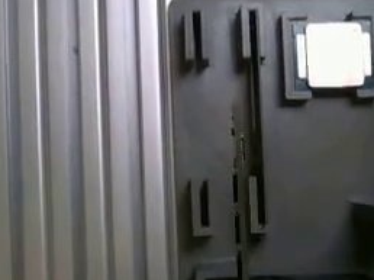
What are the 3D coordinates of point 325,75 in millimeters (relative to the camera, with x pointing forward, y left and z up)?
(369, -90, 41)

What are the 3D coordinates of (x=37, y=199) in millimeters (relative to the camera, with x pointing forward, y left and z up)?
(378, 99, -40)

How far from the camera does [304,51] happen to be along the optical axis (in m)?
0.371

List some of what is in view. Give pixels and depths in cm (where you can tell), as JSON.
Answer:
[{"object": "processor chip", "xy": [334, 54], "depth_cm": 37.0}, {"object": "ram", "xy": [242, 247]}, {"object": "tray", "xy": [319, 188], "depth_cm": 37.6}]

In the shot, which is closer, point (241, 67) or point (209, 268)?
point (209, 268)

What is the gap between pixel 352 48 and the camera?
371 millimetres

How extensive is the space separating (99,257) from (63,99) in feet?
0.354

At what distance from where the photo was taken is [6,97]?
0.386m

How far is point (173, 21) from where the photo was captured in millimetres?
385

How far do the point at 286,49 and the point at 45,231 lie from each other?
19.8 centimetres

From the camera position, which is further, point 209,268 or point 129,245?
point 129,245

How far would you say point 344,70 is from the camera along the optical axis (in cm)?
36.9

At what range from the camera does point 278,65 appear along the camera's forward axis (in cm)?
38.0

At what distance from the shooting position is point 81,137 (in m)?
0.384

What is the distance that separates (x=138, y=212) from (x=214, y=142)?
0.225ft

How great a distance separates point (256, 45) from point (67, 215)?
0.549ft

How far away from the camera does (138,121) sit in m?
0.385
